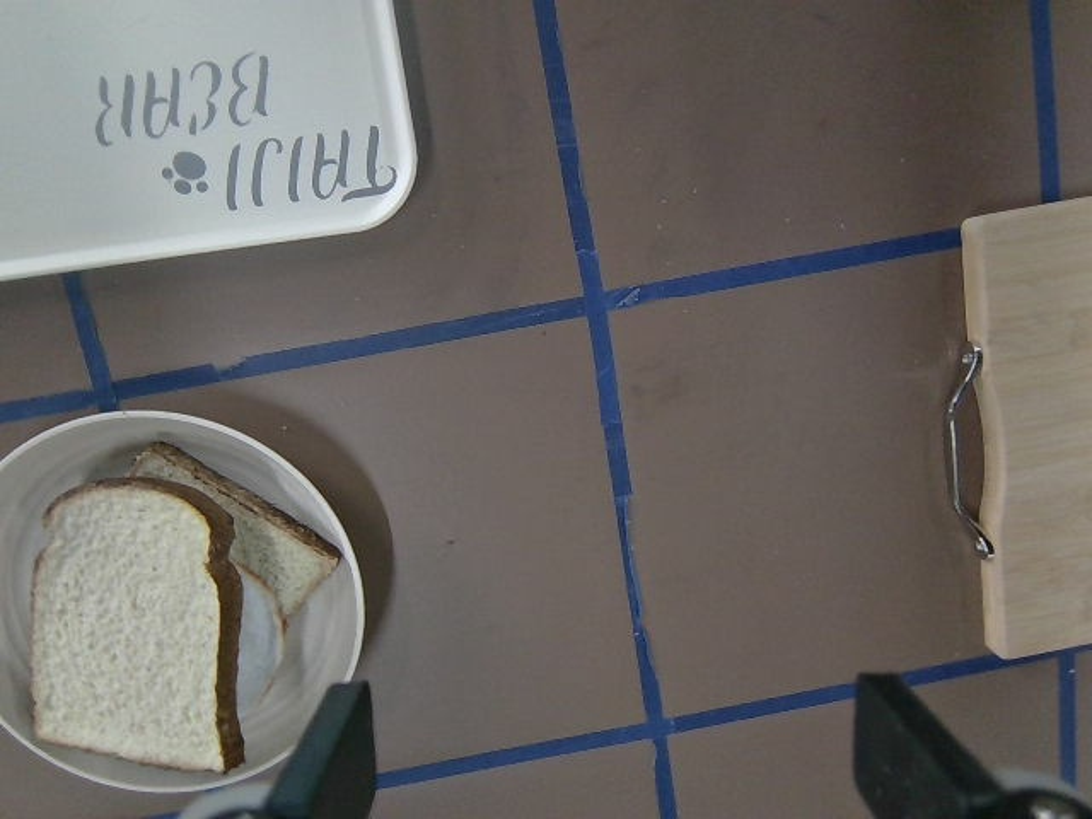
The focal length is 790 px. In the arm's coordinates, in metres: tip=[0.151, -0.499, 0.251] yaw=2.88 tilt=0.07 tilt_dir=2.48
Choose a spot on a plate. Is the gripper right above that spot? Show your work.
Plate: at (74, 453)
Going straight down, the gripper lands at: (544, 456)
Error right in the picture ≈ -0.226 m
Error up in the picture ≈ 0.012 m
Picture right, in the arm's axes = (cos(yaw), sin(yaw)) = (cos(2.88), sin(2.88)) = (-0.966, 0.259)
Picture up, in the arm's axes = (-sin(yaw), cos(yaw)) = (-0.259, -0.966)
Move = error right × picture right + error up × picture up = -0.226 × (-0.966, 0.259) + 0.012 × (-0.259, -0.966) = (0.215, -0.070) m
New position = tip + move = (0.151, -0.499) + (0.215, -0.070) = (0.366, -0.569) m
Distance to move = √(0.215² + (-0.070)²) = 0.226 m
Lined up (within 0.02 m)? 0.226 ≥ 0.02, so no
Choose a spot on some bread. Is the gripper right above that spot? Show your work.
Bread: at (139, 587)
Going straight down, the gripper lands at: (544, 456)
Error right in the picture ≈ -0.190 m
Error up in the picture ≈ -0.048 m
Picture right, in the arm's axes = (cos(yaw), sin(yaw)) = (cos(2.88), sin(2.88)) = (-0.966, 0.259)
Picture up, in the arm's axes = (-sin(yaw), cos(yaw)) = (-0.259, -0.966)
Move = error right × picture right + error up × picture up = -0.190 × (-0.966, 0.259) + (-0.048) × (-0.259, -0.966) = (0.196, -0.003) m
New position = tip + move = (0.151, -0.499) + (0.196, -0.003) = (0.347, -0.502) m
Distance to move = √(0.196² + (-0.003)²) = 0.196 m
Lined up (within 0.02 m)? 0.196 ≥ 0.02, so no
